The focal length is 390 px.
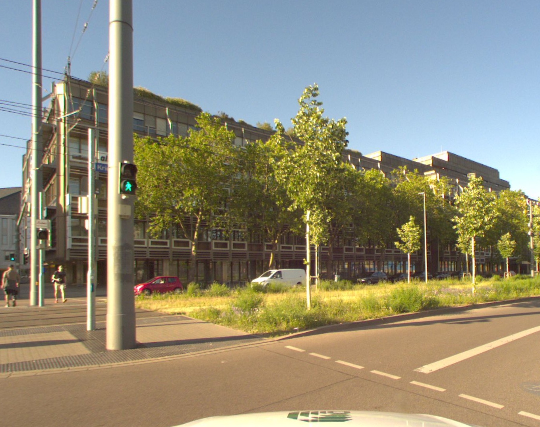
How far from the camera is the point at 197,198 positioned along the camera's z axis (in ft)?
141

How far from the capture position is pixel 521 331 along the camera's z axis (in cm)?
828

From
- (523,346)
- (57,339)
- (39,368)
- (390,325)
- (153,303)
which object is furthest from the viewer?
(153,303)

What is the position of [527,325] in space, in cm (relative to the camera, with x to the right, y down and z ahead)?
(683, 288, 924)

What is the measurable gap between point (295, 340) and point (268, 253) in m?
44.6

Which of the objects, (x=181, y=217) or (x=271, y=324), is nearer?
(x=271, y=324)

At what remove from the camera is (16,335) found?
8437 mm

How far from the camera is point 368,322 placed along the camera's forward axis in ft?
31.3

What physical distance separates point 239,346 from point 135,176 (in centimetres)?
356

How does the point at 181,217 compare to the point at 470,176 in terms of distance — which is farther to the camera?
the point at 181,217

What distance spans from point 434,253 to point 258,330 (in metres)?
72.7

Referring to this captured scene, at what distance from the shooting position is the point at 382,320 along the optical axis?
992 cm

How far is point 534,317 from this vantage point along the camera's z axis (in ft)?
35.4

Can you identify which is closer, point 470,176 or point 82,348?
point 82,348

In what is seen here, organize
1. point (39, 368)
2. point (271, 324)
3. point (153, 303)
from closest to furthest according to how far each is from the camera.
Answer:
1. point (39, 368)
2. point (271, 324)
3. point (153, 303)

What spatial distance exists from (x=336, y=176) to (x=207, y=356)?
6.47 meters

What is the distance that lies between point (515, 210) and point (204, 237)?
60.3 meters

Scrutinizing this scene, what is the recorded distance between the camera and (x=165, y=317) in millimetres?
10686

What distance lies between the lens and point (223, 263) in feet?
163

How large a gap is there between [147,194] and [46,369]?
3262 cm

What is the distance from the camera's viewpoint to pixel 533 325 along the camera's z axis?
362 inches

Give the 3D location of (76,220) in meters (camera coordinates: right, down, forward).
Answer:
(-18.97, 0.95, 41.23)

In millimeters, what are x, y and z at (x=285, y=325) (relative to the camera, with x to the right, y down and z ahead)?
(388, 2560, 8702)
